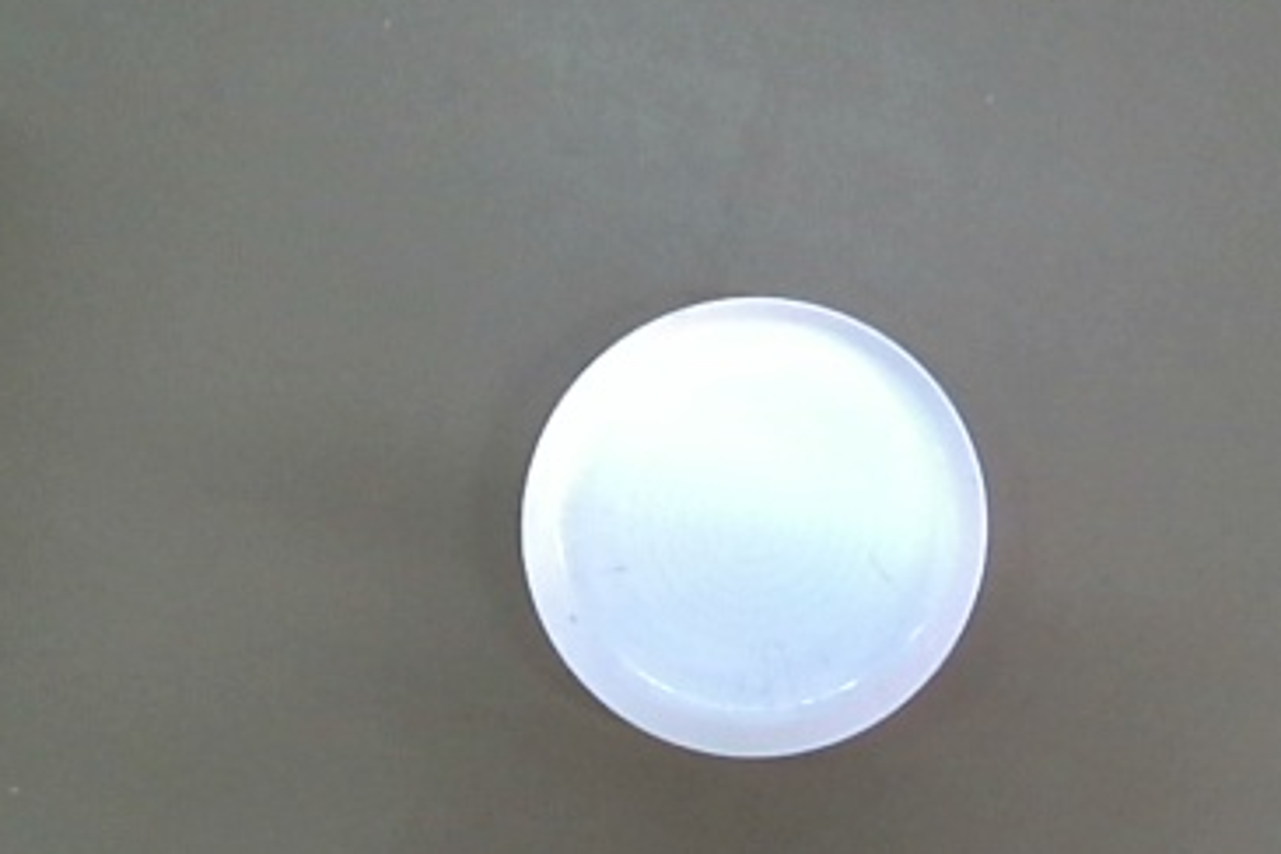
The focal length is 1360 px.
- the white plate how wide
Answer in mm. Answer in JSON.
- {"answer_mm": 185}
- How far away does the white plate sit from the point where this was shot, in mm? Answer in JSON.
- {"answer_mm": 550}
